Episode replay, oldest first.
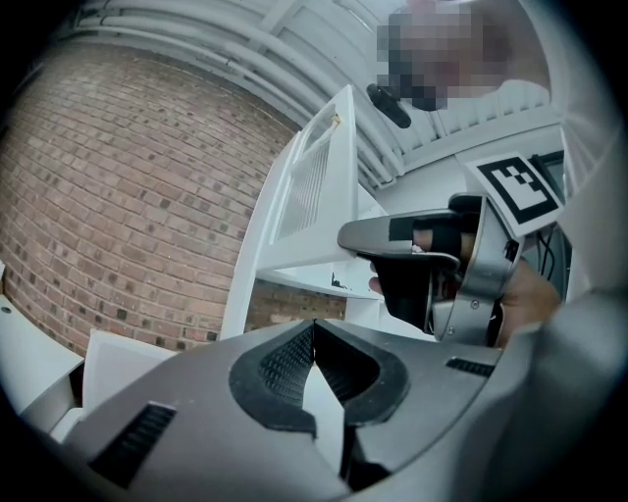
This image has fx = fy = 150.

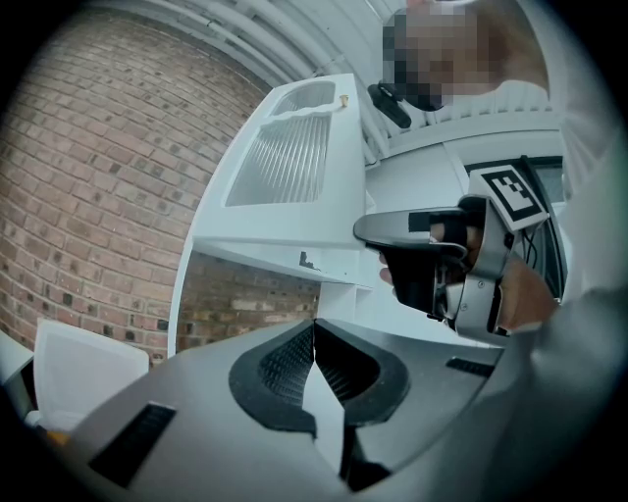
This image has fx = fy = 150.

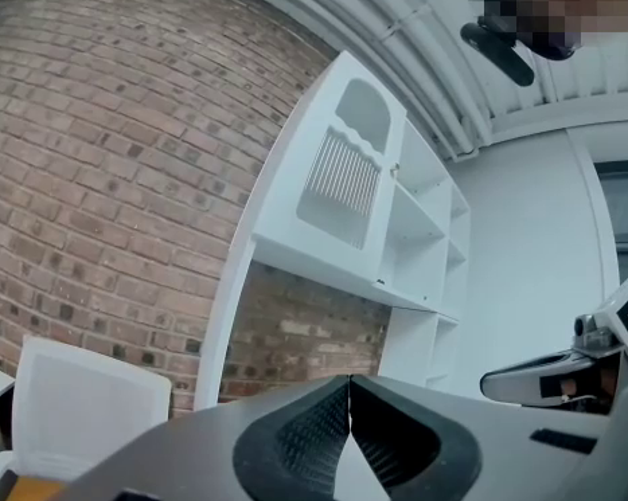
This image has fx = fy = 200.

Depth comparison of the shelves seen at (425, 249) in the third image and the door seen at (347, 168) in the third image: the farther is the shelves.
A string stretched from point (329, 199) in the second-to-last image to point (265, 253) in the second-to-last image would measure 24 cm.
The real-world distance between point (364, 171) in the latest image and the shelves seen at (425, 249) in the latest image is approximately 51 cm.
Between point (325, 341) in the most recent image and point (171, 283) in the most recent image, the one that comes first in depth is point (171, 283) in the most recent image.
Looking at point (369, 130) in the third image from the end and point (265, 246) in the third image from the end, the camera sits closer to point (265, 246) in the third image from the end.
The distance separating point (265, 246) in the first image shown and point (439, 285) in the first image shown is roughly 35 cm.
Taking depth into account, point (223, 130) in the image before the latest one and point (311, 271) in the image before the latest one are 80 cm apart.
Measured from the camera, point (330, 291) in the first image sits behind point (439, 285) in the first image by 56 cm.
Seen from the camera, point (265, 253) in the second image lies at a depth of 36 cm.
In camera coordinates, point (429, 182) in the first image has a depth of 130 cm.
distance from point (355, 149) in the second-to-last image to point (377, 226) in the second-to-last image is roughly 14 cm
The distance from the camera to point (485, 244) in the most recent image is 108 cm.
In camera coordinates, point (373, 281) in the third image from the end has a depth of 15 cm.
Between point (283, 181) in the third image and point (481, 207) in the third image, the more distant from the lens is point (481, 207) in the third image.
